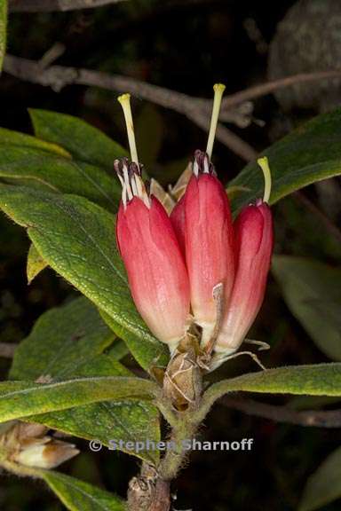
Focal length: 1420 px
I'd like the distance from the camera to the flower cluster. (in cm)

About 20.2 cm

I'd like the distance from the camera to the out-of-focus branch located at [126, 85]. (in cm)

About 30.9 cm

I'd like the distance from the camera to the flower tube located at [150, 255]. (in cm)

About 20.2 cm

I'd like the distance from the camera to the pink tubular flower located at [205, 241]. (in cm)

About 20.1 cm

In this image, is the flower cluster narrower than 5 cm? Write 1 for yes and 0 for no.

1

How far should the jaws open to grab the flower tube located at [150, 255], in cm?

About 0.8 cm

